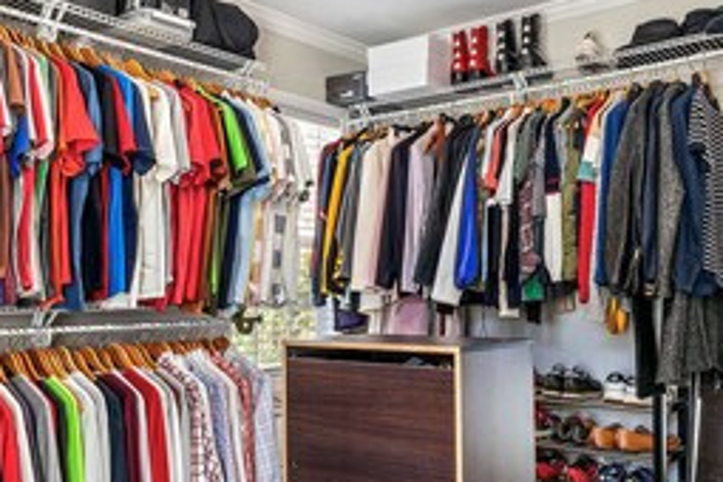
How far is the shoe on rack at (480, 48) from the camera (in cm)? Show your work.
Endpoints: (479, 25), (481, 79)
Physical size ~ 25.6 cm
Size in pixels = sqrt((481 - 479)**2 + (79 - 25)**2) = 54 px
Focal length ~ 780 px
Distance = focal length * physical size / size in pixels = 780 * 25.6 / 54 = 369.8 cm
